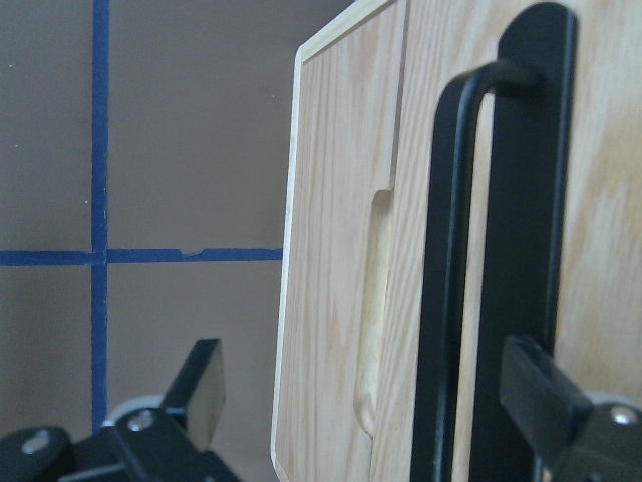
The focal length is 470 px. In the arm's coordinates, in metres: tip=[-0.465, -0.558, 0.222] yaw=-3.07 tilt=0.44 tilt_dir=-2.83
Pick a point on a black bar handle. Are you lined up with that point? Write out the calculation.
Black bar handle: pixel (446, 302)
Going straight down, the gripper lands at: (231, 264)
Offset right in the picture ≈ 0.010 m
Offset up in the picture ≈ 0.023 m (as if seen from straight overhead; perspective puts the point's pixel below the landing spot)
Picture right, in the arm's axes = (cos(yaw), sin(yaw)) = (cos(-3.07), sin(-3.07)) = (-0.997, -0.072)
Picture up, in the arm's axes = (-sin(yaw), cos(yaw)) = (0.072, -0.997)
Move = offset right × picture right + offset up × picture up = 0.010 × (-0.997, -0.072) + 0.023 × (0.072, -0.997) = (-0.008, -0.024) m
Target = tip + move = (-0.465, -0.558) + (-0.008, -0.024) = (-0.473, -0.582) m
Distance to move = √((-0.008)² + (-0.024)²) = 0.025 m
Lined up (within 0.02 m)? 0.025 ≥ 0.02, so no
